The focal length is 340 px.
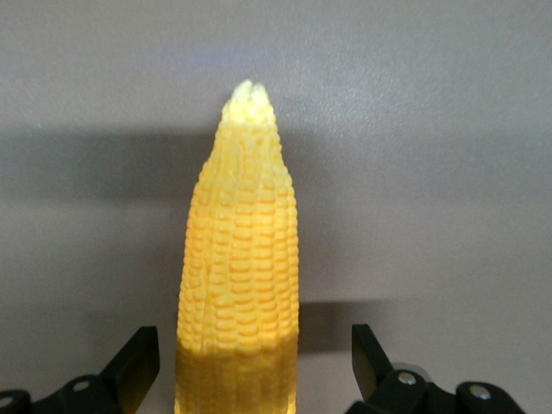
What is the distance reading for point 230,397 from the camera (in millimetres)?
120

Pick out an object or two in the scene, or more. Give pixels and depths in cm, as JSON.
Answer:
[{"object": "corn", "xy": [240, 285], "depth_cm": 11.6}]

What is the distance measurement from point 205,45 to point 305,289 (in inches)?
4.36

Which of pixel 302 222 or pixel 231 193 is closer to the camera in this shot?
pixel 231 193

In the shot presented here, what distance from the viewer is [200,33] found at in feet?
0.41

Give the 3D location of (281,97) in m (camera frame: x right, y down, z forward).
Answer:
(0.001, -0.044, 0.133)

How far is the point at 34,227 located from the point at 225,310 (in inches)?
3.60

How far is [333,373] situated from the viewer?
16.4cm

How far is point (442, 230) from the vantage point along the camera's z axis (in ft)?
0.49

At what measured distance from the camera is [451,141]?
5.56 inches

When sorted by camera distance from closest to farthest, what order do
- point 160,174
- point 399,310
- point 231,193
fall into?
point 231,193, point 160,174, point 399,310

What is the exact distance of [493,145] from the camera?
143 millimetres

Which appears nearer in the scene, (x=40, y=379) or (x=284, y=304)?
(x=284, y=304)

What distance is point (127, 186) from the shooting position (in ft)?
0.45

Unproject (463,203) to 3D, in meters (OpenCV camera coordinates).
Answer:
(0.083, -0.002, 0.148)

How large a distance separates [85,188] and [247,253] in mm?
76

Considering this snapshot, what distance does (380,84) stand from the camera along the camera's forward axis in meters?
0.13

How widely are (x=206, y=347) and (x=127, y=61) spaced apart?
0.11 metres
